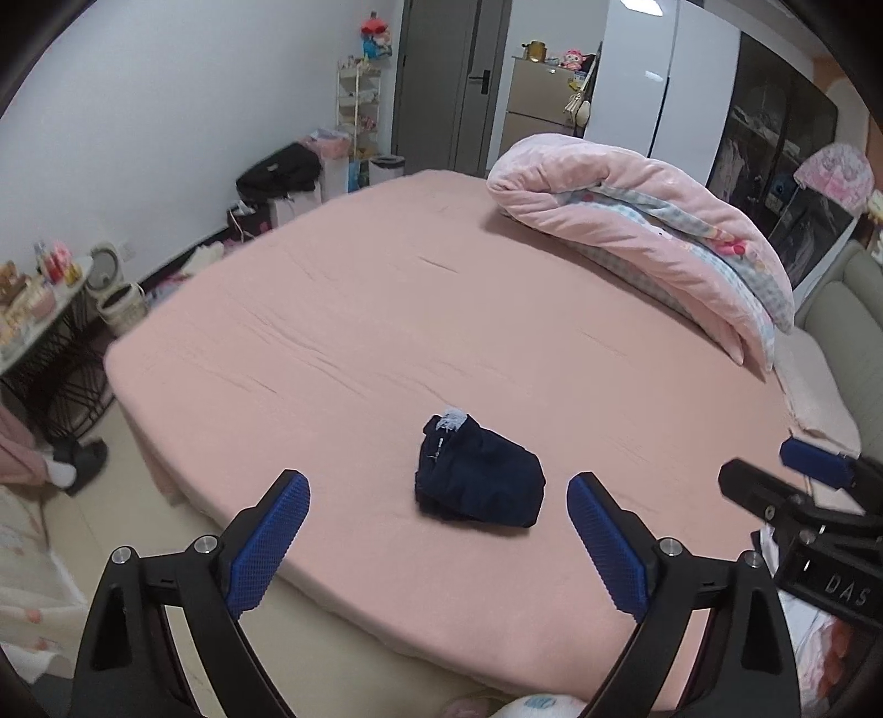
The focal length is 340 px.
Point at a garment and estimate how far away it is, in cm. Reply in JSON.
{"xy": [479, 479], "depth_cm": 33.9}
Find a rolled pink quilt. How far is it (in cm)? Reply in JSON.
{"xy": [650, 221], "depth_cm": 65.7}
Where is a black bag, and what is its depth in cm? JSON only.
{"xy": [281, 171], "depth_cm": 148.4}
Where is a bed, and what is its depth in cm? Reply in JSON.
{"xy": [386, 309], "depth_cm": 57.7}
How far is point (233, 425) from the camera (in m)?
0.39
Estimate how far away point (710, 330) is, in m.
0.68
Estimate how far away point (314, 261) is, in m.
0.66
